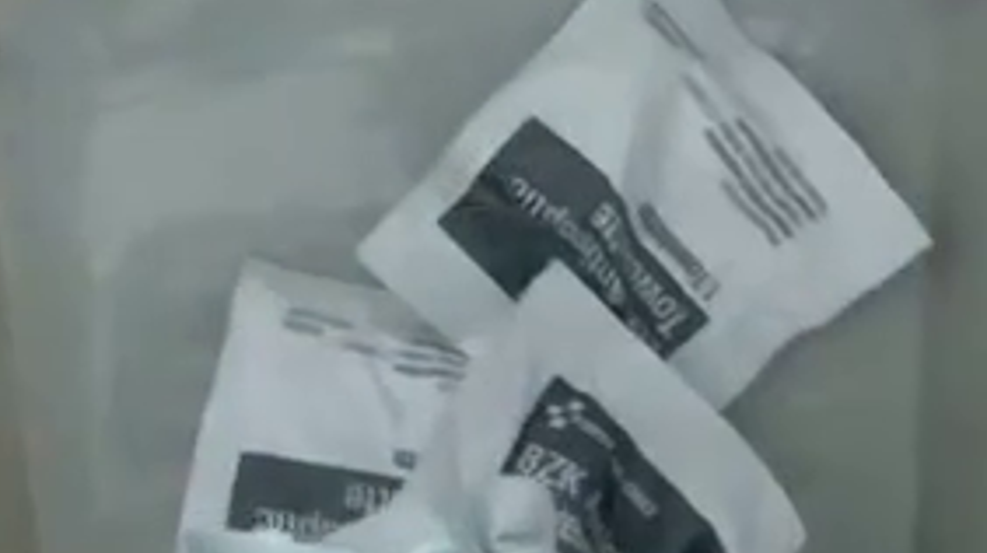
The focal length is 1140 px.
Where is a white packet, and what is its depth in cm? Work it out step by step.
Pixel: (652, 166)
Endpoints: (505, 89), (761, 367)
Apparent size = sqrt((761 - 505)^2 + (367 - 89)^2) = 378 px
Actual size ≈ 4.6 cm
Depth = focal length * actual size / apparent size = 1140 * 4.6 / 378 = 13.9 cm
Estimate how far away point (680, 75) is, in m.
0.134
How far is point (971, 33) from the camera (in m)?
0.135
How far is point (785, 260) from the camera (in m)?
0.138
